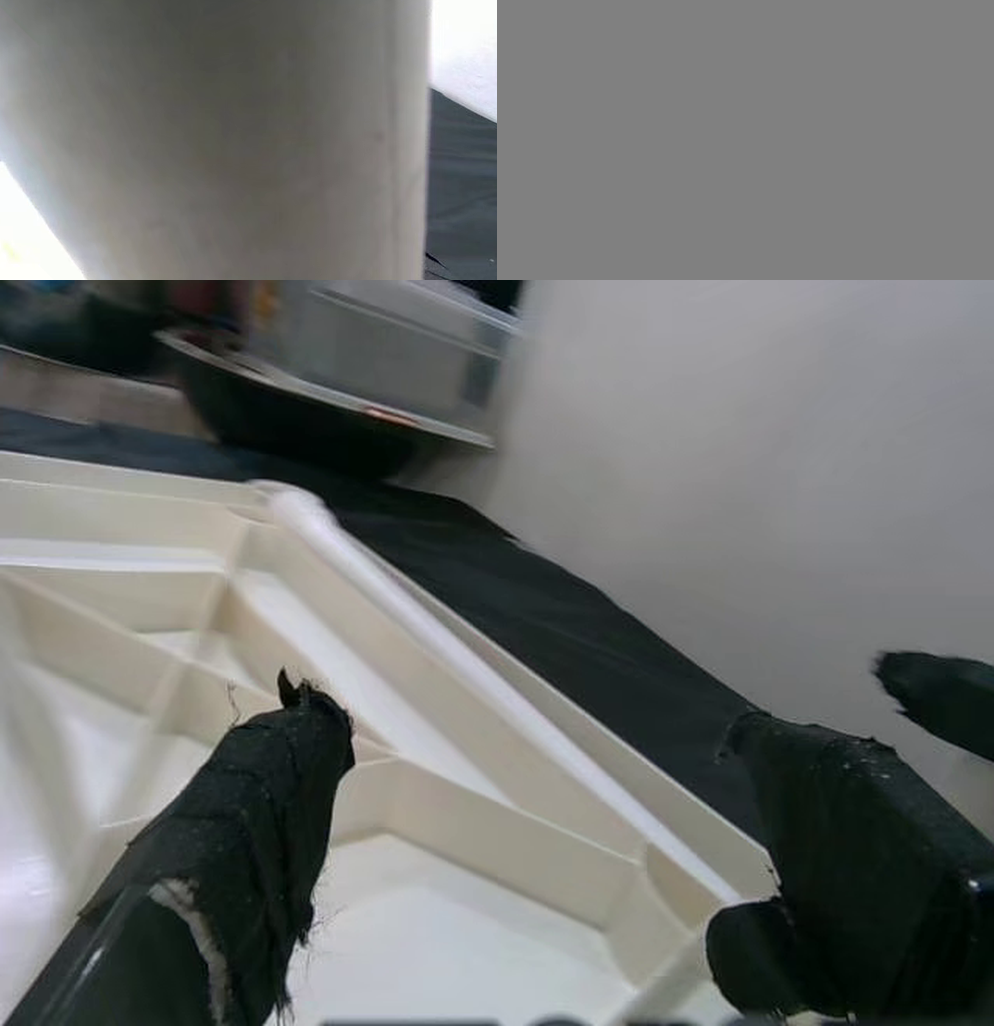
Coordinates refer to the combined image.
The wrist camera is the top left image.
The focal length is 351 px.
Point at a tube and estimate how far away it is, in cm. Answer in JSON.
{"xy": [224, 189], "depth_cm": 4.6}
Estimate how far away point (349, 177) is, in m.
0.047
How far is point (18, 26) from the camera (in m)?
0.040
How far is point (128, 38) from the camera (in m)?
0.039
